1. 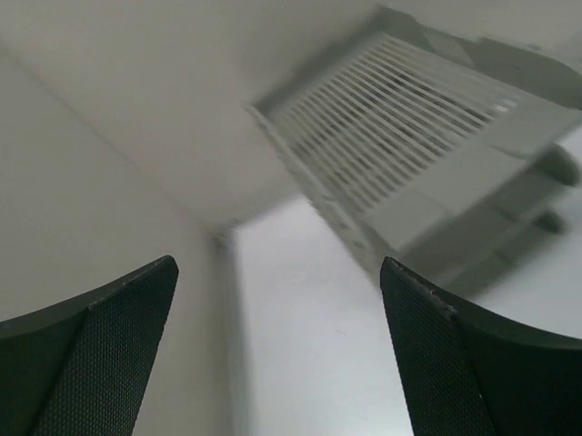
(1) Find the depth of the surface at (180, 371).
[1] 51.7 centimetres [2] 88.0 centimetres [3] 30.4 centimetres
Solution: 1
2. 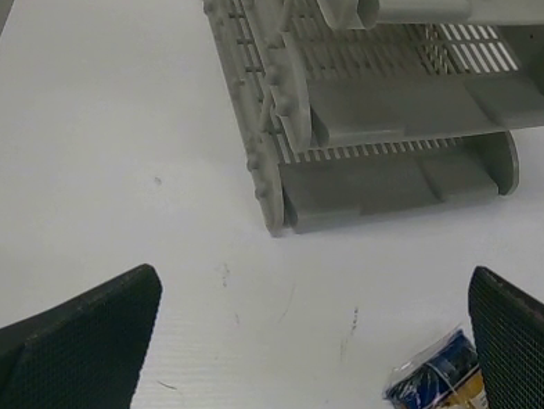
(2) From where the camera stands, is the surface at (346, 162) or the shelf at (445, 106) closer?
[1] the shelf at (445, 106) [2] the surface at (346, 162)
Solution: 1
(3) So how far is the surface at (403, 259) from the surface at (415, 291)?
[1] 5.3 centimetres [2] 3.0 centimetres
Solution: 2
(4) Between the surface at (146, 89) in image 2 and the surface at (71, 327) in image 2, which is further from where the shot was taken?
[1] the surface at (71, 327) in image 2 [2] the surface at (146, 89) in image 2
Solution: 2
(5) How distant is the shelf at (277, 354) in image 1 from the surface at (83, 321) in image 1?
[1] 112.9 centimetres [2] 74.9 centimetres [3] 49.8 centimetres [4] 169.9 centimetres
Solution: 3
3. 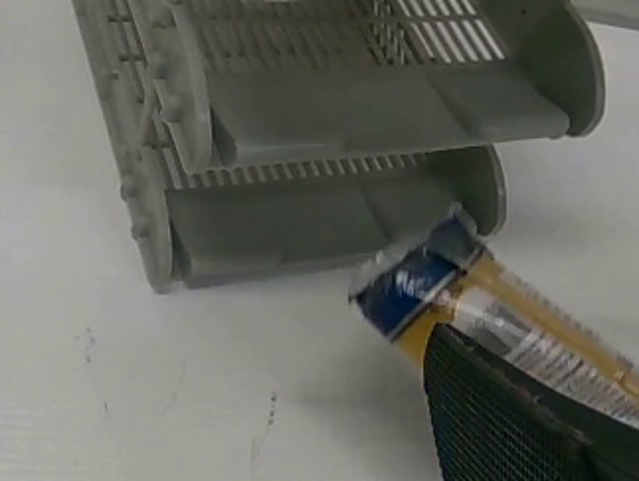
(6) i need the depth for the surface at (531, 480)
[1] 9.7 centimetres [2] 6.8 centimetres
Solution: 1
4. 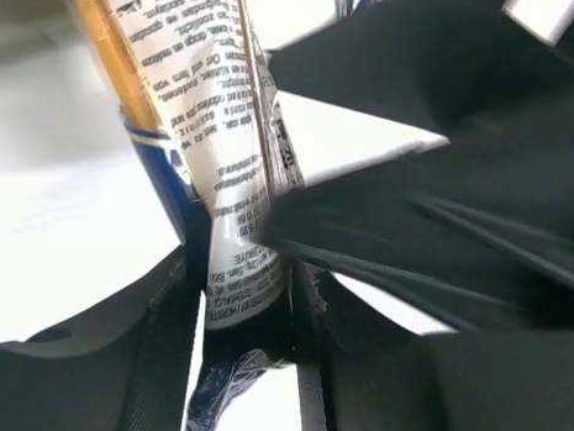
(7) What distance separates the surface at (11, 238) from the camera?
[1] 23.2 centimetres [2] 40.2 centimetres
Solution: 1
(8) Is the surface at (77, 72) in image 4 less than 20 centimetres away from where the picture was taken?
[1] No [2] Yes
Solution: 1
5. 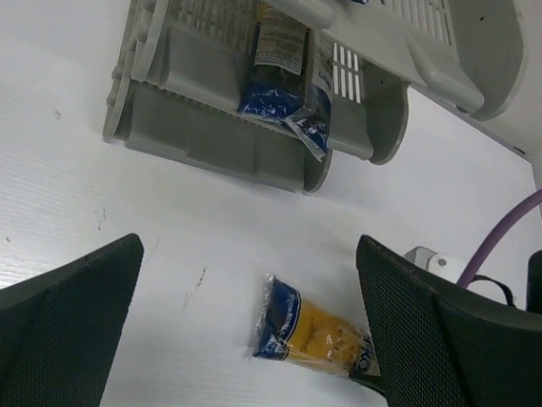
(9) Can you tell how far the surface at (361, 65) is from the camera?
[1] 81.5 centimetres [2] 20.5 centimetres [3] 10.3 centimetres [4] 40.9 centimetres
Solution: 4
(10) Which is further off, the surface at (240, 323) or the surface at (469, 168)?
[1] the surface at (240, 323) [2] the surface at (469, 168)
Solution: 2
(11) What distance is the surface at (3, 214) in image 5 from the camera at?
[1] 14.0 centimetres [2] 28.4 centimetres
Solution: 2
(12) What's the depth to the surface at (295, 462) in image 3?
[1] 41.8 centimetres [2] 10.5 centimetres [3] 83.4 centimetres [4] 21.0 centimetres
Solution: 1
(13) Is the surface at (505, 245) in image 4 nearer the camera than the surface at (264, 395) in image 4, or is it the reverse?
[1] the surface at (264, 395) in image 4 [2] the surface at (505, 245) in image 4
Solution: 2
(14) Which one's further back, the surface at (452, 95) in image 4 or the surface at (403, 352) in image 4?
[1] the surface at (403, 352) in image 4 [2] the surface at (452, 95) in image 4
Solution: 2
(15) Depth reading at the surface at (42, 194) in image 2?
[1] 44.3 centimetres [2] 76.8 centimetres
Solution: 1
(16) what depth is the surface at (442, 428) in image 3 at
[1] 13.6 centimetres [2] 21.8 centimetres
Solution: 1
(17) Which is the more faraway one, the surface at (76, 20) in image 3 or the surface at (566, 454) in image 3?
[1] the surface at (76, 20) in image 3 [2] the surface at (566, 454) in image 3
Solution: 1
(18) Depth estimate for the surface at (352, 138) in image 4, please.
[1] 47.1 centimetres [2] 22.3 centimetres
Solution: 1
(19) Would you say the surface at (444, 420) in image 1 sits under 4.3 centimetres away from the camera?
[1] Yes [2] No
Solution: 2
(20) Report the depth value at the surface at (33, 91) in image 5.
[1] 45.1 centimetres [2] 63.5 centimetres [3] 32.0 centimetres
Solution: 3
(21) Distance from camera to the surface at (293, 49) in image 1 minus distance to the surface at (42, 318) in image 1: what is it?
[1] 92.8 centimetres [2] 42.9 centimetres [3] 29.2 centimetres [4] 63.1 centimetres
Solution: 2
